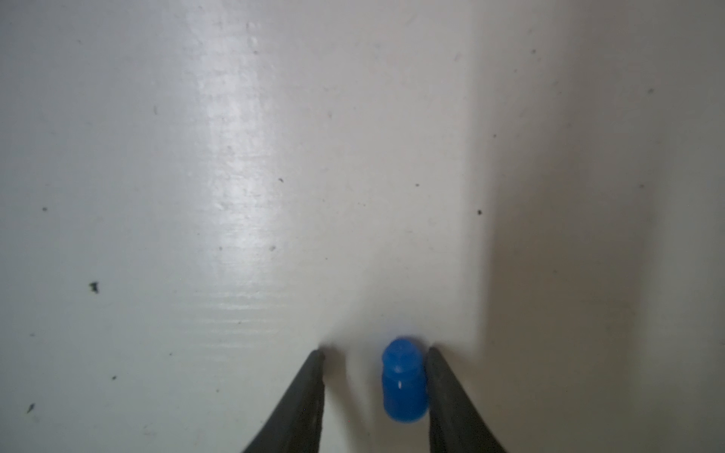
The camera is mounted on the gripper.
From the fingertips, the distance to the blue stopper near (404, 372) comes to 1.4 centimeters.
